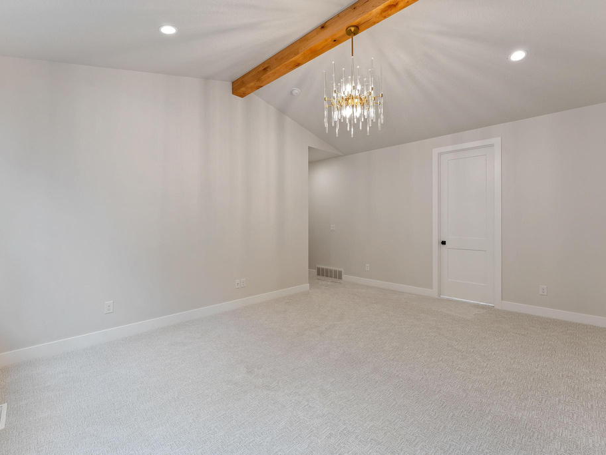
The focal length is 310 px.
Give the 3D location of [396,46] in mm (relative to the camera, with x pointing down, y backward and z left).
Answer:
(-1812, -3083, -935)

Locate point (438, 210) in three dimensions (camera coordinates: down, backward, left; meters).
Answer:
(-0.27, -4.82, -2.12)

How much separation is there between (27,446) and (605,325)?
5.26m

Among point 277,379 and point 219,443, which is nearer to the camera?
point 219,443

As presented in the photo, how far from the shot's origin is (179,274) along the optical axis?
150 inches

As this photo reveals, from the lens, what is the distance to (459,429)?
1.84 meters

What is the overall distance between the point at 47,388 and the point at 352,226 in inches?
191

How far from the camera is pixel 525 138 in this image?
3.97 meters

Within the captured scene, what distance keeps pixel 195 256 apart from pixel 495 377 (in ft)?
11.1

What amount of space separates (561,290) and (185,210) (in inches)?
186

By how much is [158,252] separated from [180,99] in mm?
1872

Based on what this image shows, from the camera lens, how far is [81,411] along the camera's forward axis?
6.88 feet

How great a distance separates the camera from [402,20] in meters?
2.73

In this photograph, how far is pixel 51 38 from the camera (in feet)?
8.46

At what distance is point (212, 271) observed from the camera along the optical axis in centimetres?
411

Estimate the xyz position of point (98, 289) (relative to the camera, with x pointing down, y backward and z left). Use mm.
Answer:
(644, -3251, 2129)

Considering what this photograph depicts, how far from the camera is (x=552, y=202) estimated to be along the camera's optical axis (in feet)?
12.5

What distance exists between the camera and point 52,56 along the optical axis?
2.87m

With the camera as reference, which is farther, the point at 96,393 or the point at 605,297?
the point at 605,297

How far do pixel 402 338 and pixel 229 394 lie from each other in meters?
1.85

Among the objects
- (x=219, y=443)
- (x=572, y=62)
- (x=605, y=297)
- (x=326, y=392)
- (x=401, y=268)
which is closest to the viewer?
(x=219, y=443)

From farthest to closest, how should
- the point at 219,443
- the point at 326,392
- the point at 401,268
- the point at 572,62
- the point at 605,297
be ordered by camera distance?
the point at 401,268 > the point at 605,297 > the point at 572,62 > the point at 326,392 > the point at 219,443
